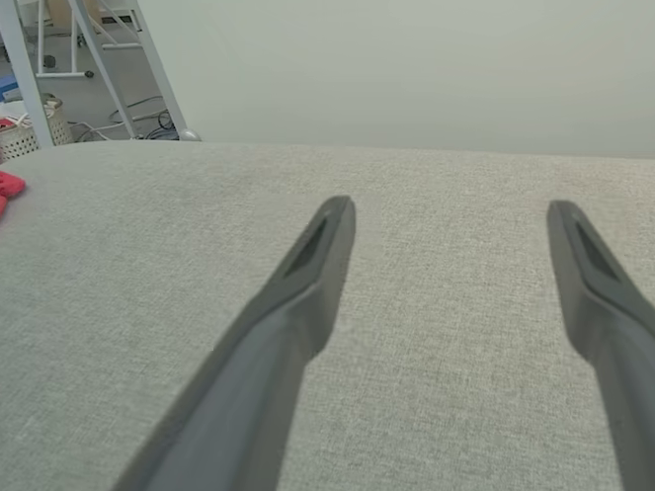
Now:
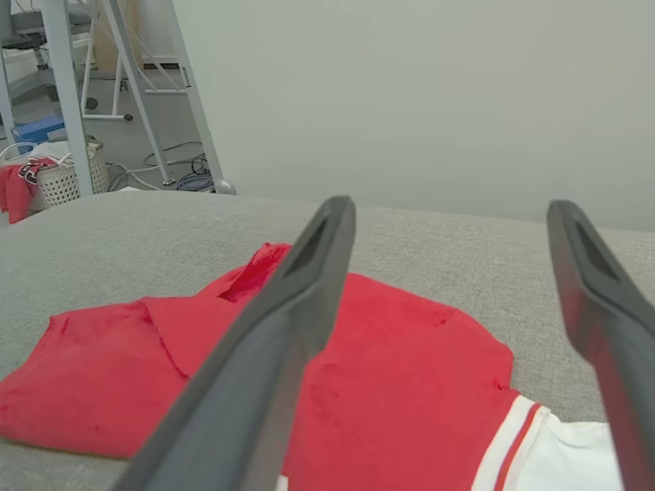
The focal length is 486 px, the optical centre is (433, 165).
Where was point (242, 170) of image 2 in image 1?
[206, 117]
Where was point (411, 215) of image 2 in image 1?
[380, 151]
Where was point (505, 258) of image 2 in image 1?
[477, 188]
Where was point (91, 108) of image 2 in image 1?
[49, 66]
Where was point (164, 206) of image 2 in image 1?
[119, 155]
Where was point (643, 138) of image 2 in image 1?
[619, 64]
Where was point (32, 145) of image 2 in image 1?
out of view
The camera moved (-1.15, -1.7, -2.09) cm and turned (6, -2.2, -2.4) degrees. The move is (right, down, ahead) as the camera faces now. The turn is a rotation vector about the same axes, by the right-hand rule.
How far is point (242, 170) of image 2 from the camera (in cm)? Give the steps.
Match in image 1: (206, 117)
Lens distortion: small
Corrected for the turn = (206, 117) rotated by (-6, 2.2, 2.4) degrees = (231, 160)
Shift in x = 231 - 242 = -11 px
Pixels from centre = 231 - 433 = -202 px
Depth = (focal length · move right - pixels from centre · move ahead) / shift = (486 · (-1.15) - (-202) · (-2.09)) / (-11) = (-558.9 - 422.18) / (-11) = -981.08 / (-11) = 89.2 cm
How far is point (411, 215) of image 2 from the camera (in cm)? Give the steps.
Match in image 1: (380, 151)
Lens distortion: small
Corrected for the turn = (380, 151) rotated by (-6, 2.2, 2.4) degrees = (398, 200)
Shift in y = 200 - 215 = -15 px
Pixels from centre = 200 - 165 = 35 px
Depth = (focal length · move down - pixels from centre · move ahead) / shift = (486 · (-1.7) - 35 · (-2.09)) / (-15) = (-826.2 - (-73.15)) / (-15) = -753.05 / (-15) = 50.2 cm
